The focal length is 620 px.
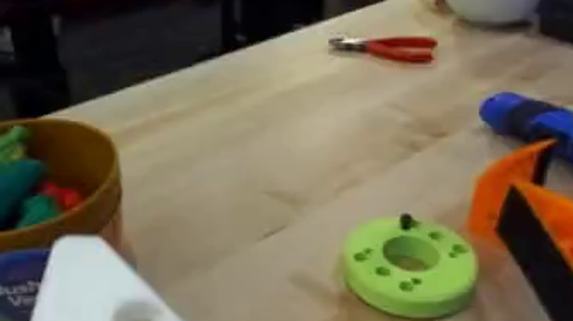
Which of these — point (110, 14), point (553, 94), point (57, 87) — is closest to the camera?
point (553, 94)

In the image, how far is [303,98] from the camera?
2.283 ft

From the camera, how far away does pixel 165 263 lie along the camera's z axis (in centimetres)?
45.3

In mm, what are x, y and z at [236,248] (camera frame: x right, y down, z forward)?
(-38, 67, 471)

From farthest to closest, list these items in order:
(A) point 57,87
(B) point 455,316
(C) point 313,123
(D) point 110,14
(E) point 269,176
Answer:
1. (D) point 110,14
2. (A) point 57,87
3. (C) point 313,123
4. (E) point 269,176
5. (B) point 455,316

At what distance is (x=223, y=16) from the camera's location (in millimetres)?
3016

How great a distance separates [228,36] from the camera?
3.032 m

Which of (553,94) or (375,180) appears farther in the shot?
(553,94)

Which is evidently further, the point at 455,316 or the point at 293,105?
the point at 293,105

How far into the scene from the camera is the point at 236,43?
121.97 inches

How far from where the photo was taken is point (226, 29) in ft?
9.896

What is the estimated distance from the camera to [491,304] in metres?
0.428

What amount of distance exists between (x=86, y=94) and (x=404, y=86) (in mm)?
2381

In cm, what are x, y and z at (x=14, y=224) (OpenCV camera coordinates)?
(-17.7, 4.2, 38.8)

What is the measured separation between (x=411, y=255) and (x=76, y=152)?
0.830 feet

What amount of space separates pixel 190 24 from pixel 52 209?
3.430 metres

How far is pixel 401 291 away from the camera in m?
0.408

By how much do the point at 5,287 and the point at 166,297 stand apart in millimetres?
115

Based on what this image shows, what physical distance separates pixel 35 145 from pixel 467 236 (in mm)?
332

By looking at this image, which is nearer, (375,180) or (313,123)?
(375,180)

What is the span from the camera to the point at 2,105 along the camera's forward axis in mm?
2809

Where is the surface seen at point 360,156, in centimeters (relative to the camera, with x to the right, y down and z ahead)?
(6.7, -0.4, 59.1)

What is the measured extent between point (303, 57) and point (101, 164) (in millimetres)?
420
